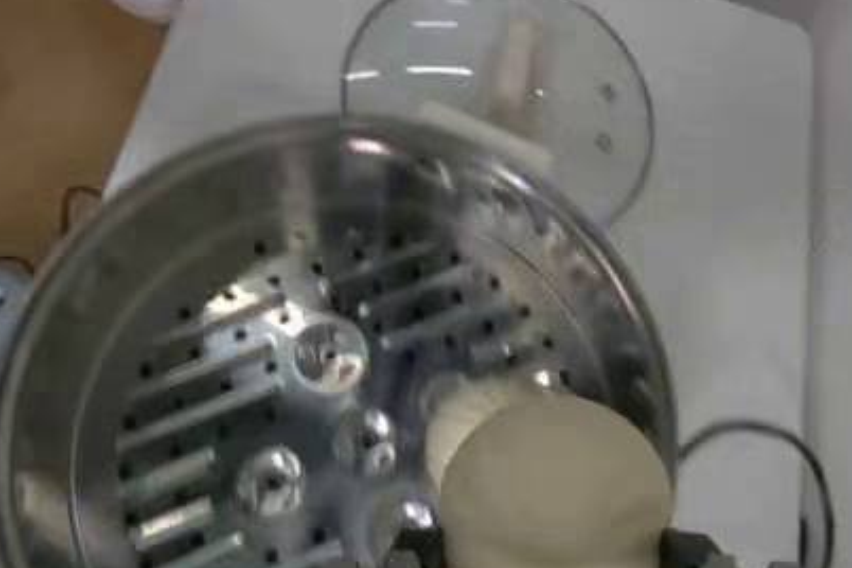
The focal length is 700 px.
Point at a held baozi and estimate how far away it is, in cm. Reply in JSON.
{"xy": [545, 492], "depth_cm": 22.7}
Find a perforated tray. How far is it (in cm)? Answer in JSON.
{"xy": [236, 473], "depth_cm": 35.9}
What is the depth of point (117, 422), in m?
0.35
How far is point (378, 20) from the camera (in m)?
0.63
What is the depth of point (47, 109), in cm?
132.4
